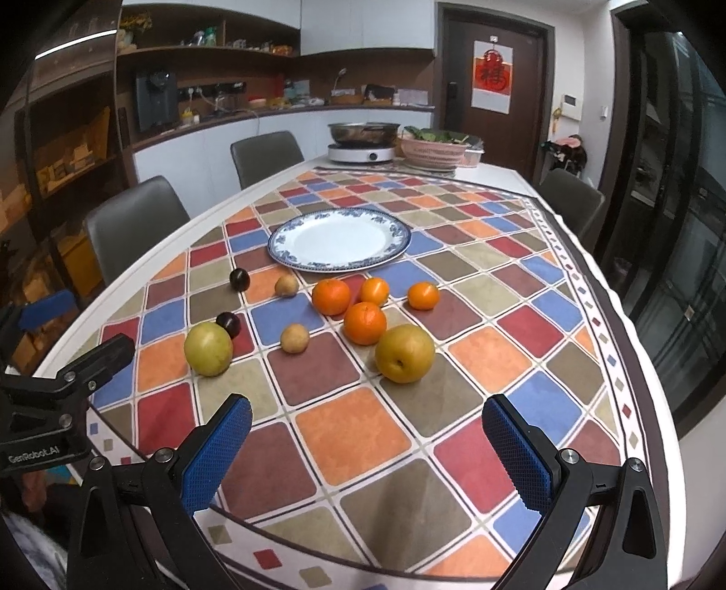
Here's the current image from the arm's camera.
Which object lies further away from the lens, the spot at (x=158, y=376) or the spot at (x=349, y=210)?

The spot at (x=349, y=210)

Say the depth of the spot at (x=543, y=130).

1.577m

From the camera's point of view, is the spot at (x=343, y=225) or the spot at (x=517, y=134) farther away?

The spot at (x=517, y=134)

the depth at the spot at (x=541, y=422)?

0.196m

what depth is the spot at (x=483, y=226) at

0.489m

